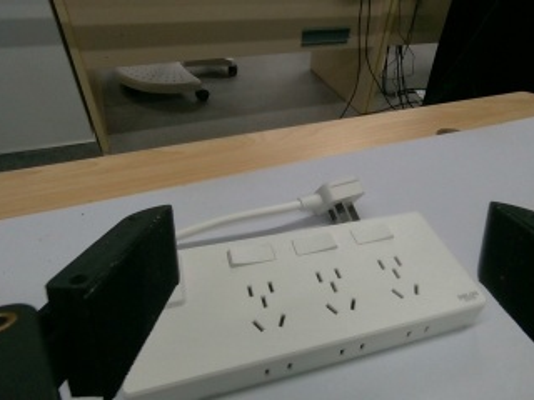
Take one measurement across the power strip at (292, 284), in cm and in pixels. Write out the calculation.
Real size: about 8.8 cm
Opposite edges: (283, 233), (308, 369)
Size in pixels = sqrt((308 - 283)^2 + (369 - 233)^2) = 138 px
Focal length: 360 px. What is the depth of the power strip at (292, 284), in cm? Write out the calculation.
Distance = focal length * real size / size in pixels = 360 * 8.8 / 138 = 23.0 cm
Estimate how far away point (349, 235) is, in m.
0.258
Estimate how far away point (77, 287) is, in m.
0.062
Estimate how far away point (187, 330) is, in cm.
19.6
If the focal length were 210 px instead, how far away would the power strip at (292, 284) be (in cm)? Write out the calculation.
Distance = focal length * real size / size in pixels = 210 * 8.8 / 138 = 13.4 cm
